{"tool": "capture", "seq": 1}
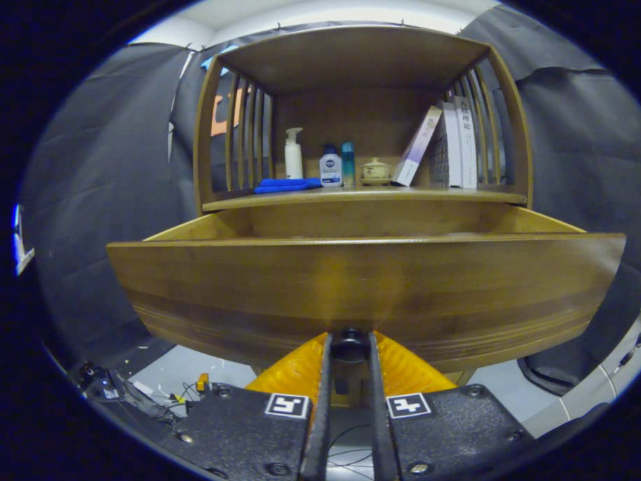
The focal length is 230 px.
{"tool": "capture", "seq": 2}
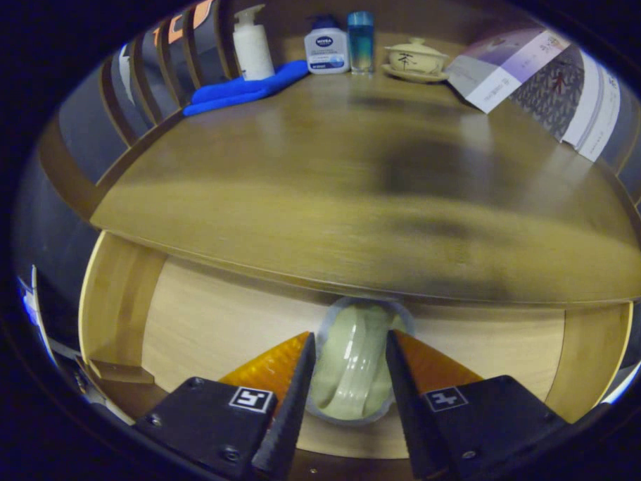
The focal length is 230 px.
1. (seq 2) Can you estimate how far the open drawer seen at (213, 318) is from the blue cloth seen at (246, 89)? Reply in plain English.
28.2 cm or so.
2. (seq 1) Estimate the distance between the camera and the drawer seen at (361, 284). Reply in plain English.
Estimated at 13.8 cm.
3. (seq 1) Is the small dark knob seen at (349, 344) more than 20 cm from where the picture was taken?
no
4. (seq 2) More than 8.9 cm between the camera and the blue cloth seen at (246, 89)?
yes
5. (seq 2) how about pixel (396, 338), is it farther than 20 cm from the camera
no
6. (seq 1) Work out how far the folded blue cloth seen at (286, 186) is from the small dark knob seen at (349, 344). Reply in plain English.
That's roughly 46.9 cm.
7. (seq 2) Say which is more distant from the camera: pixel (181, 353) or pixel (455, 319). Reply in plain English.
Probably pixel (181, 353).
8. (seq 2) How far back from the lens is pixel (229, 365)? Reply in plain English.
It's about 15.7 cm away.
